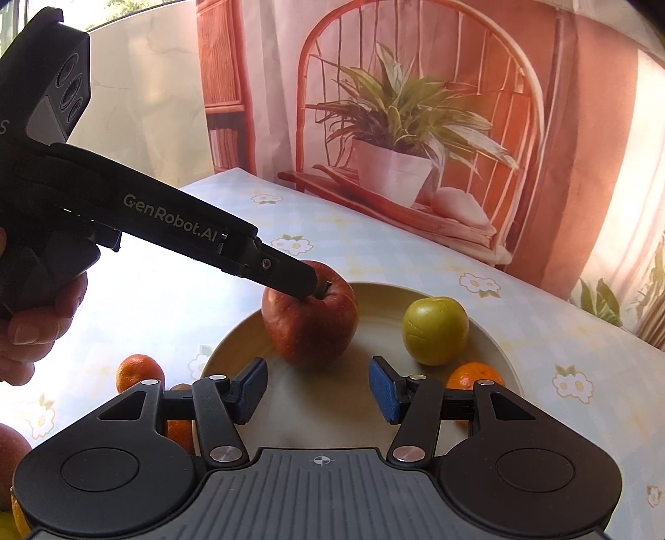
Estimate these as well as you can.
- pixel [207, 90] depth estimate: 60 cm
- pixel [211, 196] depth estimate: 46 cm
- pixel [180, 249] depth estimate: 10 cm
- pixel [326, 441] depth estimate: 17 cm
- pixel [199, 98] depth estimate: 78 cm
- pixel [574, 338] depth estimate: 22 cm
